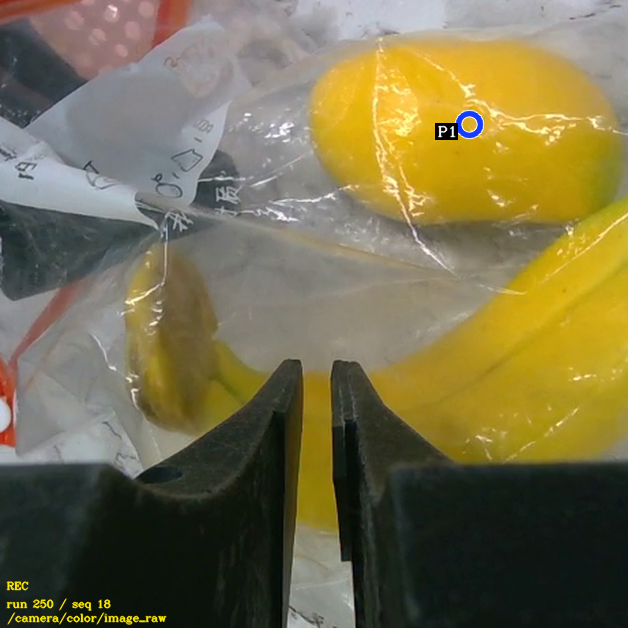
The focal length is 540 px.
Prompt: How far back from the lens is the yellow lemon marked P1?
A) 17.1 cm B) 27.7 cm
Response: A)

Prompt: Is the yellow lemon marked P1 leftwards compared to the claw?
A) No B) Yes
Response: A)

